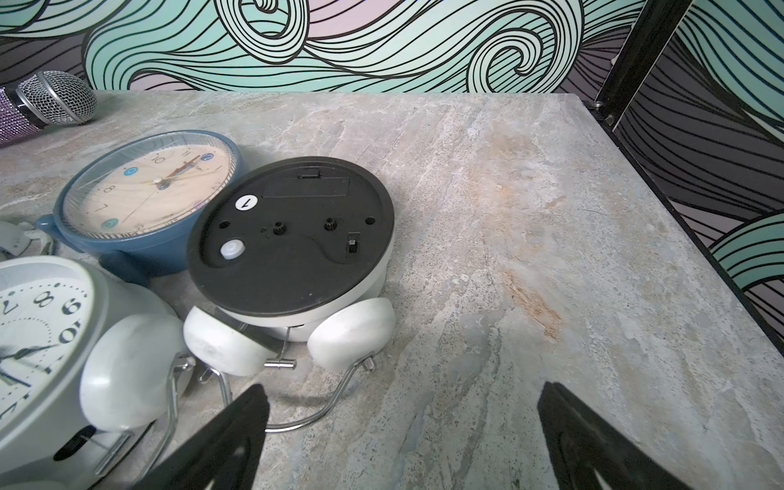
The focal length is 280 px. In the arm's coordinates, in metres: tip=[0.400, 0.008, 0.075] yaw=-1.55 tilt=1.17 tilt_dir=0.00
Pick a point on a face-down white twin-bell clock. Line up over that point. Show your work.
Face-down white twin-bell clock: pixel (293, 238)
Spot straight below the gripper: (395, 433)
Gap right in the image ≈ -0.063 m
Gap up in the image ≈ 0.084 m
Image right, in the arm's axes = (cos(yaw), sin(yaw)) = (cos(-1.55), sin(-1.55)) = (0.021, -1.000)
Image up, in the arm's axes = (-sin(yaw), cos(yaw)) = (1.000, 0.021)
Move = gap right * image right + gap up * image up = -0.063 * (0.021, -1.000) + 0.084 * (1.000, 0.021) = (0.083, 0.065) m
Goal = tip + move = (0.400, 0.008) + (0.083, 0.065) = (0.483, 0.073) m
Distance to move = sqrt(0.083^2 + 0.065^2) = 0.105 m
Lined up before moving (within 0.02 m)? 0.105 >= 0.02, so no
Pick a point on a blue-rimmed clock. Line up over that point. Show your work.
Blue-rimmed clock: pixel (143, 190)
Spot straight below the gripper: (395, 433)
Gap right in the image ≈ -0.204 m
Gap up in the image ≈ 0.147 m
Image right, in the arm's axes = (cos(yaw), sin(yaw)) = (cos(-1.55), sin(-1.55)) = (0.021, -1.000)
Image up, in the arm's axes = (-sin(yaw), cos(yaw)) = (1.000, 0.021)
Move = gap right * image right + gap up * image up = -0.204 * (0.021, -1.000) + 0.147 * (1.000, 0.021) = (0.143, 0.207) m
Goal = tip + move = (0.400, 0.008) + (0.143, 0.207) = (0.543, 0.215) m
Distance to move = sqrt(0.143^2 + 0.207^2) = 0.252 m
Lined up before moving (within 0.02 m)? 0.252 >= 0.02, so no
